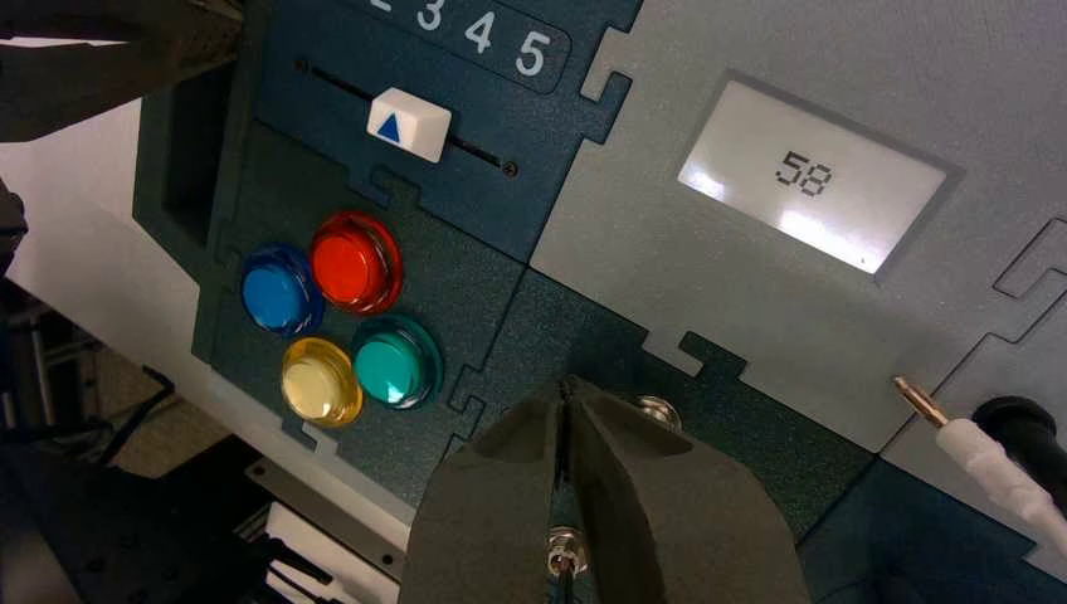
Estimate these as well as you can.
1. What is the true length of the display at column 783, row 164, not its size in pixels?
4.9 cm
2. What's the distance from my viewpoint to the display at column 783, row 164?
12.1 cm
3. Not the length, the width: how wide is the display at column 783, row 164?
2.5 cm
